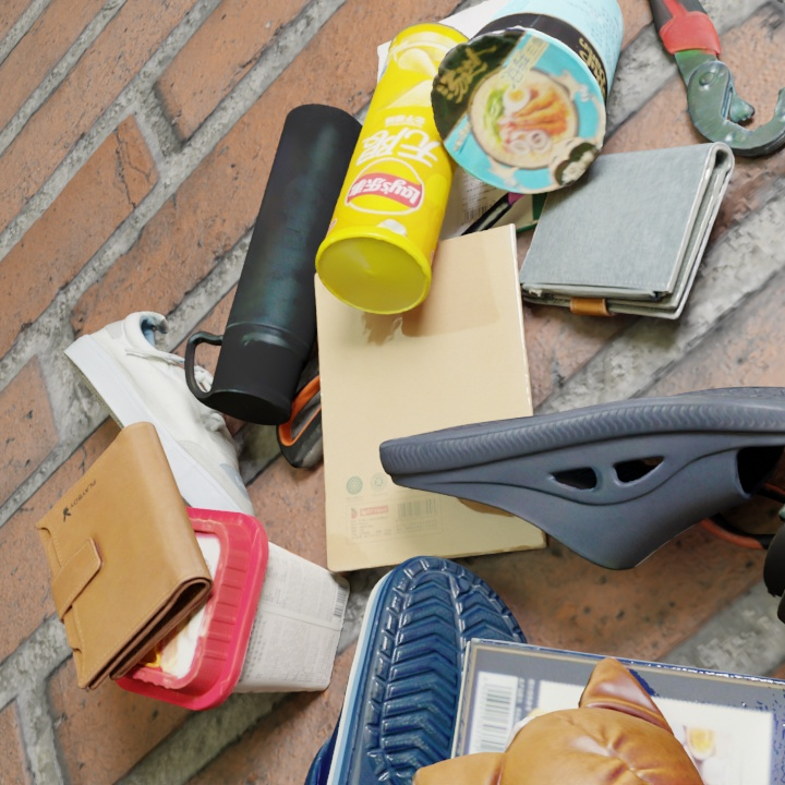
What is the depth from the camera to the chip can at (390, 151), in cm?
66.3
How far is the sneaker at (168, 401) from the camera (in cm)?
77.0
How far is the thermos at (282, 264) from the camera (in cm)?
74.4
